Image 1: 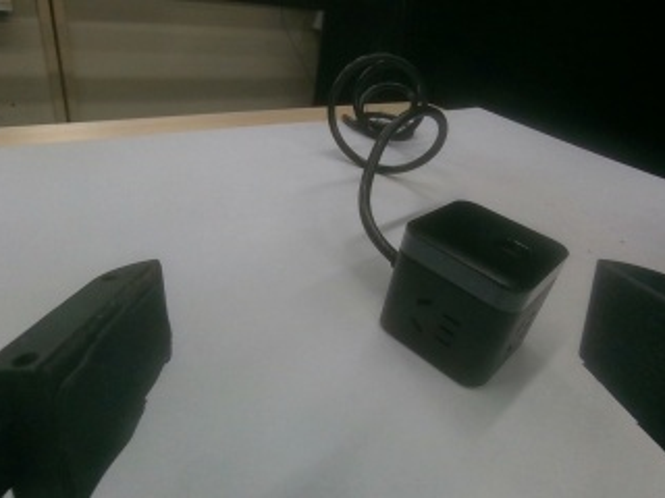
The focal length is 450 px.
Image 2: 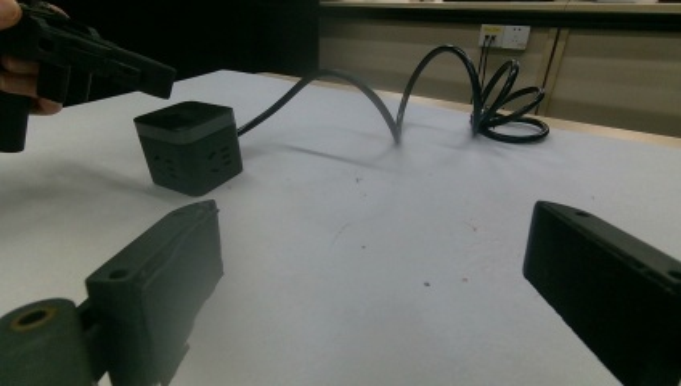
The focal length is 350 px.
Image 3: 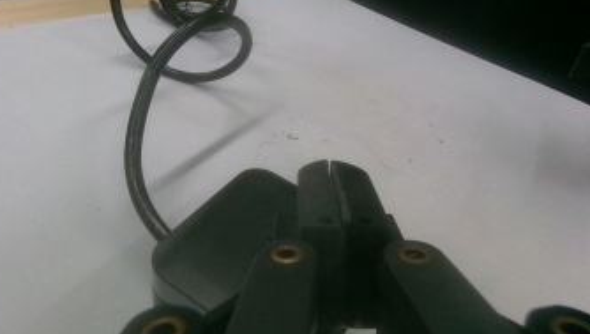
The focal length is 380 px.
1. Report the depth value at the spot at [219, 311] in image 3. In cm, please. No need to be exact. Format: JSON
{"estimate_cm": 7}
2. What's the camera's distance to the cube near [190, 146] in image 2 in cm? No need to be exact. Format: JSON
{"estimate_cm": 26}
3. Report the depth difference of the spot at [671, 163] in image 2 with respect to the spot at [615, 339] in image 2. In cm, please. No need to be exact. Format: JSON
{"estimate_cm": 24}
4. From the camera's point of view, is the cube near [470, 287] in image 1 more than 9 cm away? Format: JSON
{"estimate": true}
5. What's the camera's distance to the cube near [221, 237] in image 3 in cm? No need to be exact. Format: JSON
{"estimate_cm": 12}
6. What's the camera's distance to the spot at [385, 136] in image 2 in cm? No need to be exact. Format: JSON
{"estimate_cm": 37}
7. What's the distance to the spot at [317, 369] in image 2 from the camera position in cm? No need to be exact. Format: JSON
{"estimate_cm": 15}
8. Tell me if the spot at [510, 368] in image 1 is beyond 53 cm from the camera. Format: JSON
{"estimate": false}
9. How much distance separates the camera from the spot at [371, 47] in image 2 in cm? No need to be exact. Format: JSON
{"estimate_cm": 162}
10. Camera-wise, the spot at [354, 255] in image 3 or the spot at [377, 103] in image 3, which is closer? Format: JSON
{"estimate": "spot at [354, 255] in image 3"}
